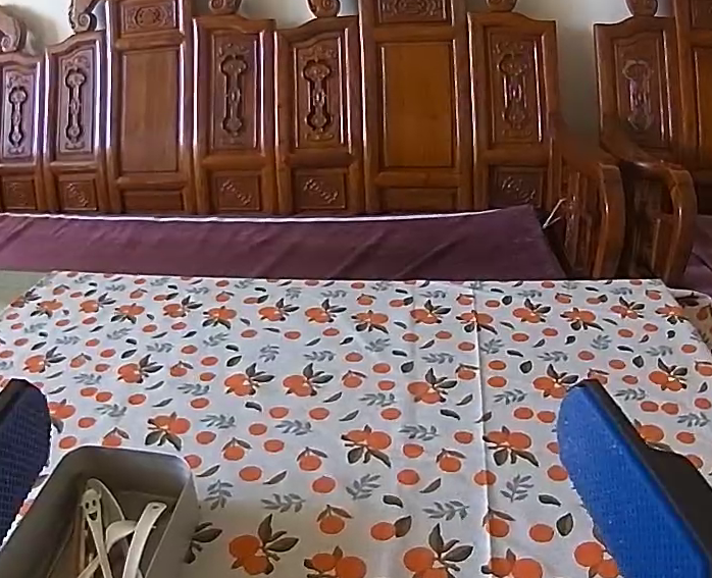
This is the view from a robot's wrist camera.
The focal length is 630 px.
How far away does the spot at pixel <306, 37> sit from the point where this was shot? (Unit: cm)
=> 147.5 cm
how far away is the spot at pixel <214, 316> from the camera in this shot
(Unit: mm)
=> 852 mm
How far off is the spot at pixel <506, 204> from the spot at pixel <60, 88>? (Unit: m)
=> 1.271 m
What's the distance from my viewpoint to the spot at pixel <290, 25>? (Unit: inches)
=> 59.5 in
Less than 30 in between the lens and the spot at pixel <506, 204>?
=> no
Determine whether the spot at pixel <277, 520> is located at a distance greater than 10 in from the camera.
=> yes
